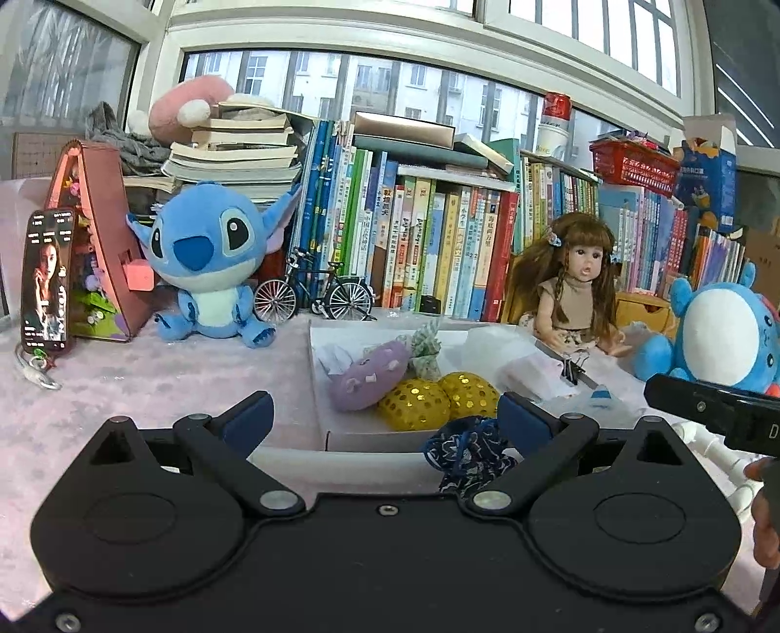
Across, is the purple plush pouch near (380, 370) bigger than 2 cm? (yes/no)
yes

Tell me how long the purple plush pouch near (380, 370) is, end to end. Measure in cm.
around 7.9 cm

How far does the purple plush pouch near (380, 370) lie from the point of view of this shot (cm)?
around 29.2 cm

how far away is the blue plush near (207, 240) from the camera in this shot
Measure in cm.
around 34.3 cm

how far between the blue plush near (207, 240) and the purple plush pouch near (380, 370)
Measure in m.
around 0.224 m

